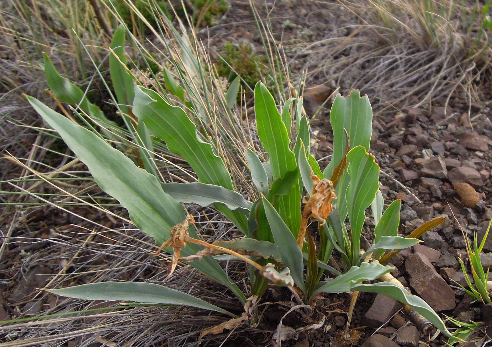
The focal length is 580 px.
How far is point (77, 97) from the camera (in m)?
0.588
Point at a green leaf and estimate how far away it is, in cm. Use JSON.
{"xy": [130, 188], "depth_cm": 37.2}
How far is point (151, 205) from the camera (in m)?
0.382
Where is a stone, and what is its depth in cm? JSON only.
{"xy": [429, 283], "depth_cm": 43.7}
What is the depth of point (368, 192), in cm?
40.1
